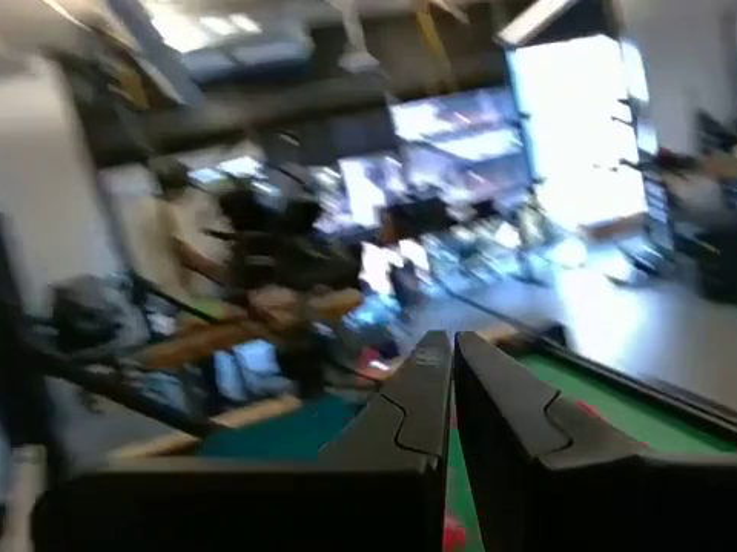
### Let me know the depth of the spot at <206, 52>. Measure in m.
4.123

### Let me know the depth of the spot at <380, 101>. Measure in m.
4.319

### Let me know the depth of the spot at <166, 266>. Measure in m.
2.710

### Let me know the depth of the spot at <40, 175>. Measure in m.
3.512

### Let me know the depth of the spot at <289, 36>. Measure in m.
4.047

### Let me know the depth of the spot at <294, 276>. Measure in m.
0.569

